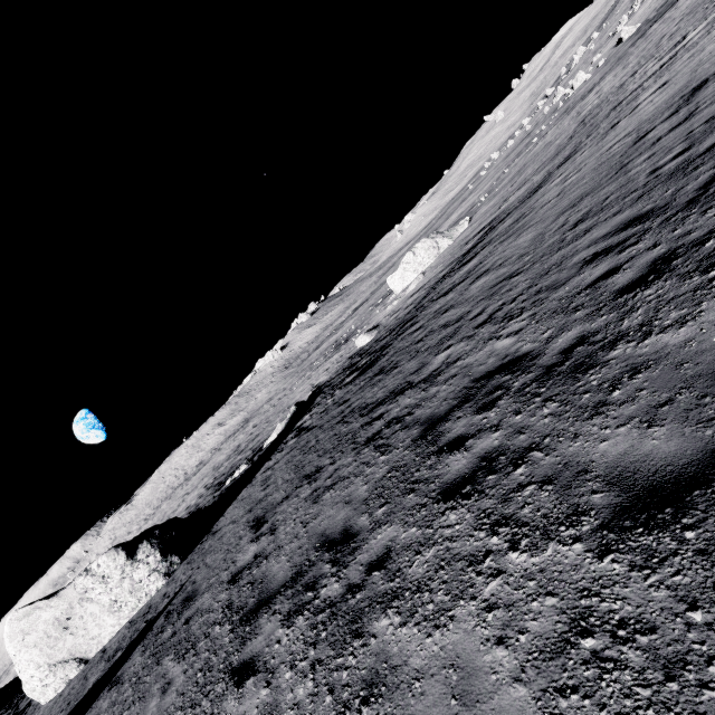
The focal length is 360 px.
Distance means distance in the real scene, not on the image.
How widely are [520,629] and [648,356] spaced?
125 inches

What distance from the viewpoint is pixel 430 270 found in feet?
94.7

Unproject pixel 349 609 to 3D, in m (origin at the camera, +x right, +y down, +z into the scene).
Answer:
(-0.10, 2.94, 4.17)

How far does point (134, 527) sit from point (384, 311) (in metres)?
65.0

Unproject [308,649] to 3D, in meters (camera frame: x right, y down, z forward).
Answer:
(-0.56, 3.35, 4.11)

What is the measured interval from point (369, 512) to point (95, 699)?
8040 millimetres

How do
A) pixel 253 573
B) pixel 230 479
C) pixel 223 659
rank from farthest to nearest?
pixel 230 479, pixel 253 573, pixel 223 659

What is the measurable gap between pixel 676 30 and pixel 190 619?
35.7 m

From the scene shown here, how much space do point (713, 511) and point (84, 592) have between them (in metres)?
15.8

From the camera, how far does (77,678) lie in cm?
1050

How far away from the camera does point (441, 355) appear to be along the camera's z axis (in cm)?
982

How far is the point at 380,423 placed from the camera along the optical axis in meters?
8.95

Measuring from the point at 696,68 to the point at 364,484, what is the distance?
740 inches

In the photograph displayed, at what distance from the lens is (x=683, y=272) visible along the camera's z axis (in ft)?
15.6

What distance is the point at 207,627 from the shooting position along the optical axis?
663cm

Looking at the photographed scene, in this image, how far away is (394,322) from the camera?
894 inches

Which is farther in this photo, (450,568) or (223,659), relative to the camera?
(223,659)

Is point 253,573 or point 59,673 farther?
point 59,673

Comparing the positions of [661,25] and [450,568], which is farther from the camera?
[661,25]

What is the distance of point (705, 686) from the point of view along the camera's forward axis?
1.78 meters

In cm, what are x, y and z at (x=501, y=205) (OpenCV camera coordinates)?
(1059, -1125, 2638)

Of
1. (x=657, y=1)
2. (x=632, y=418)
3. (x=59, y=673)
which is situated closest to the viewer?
(x=632, y=418)

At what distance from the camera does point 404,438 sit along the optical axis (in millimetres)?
7102
